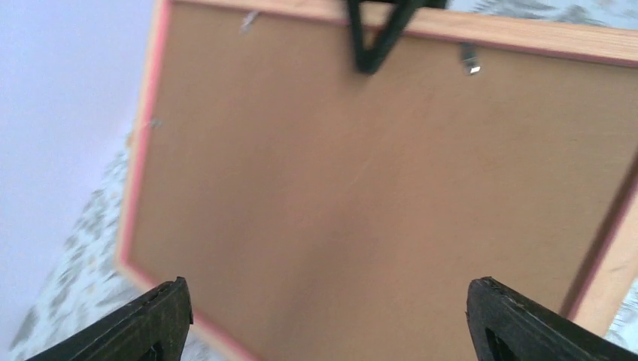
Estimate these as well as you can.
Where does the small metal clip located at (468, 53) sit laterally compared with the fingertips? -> Best guess: 9 centimetres to the right.
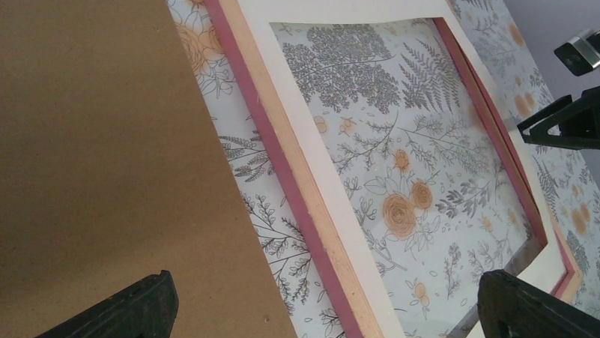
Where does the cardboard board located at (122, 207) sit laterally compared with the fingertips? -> Best guess: 11 centimetres to the left.
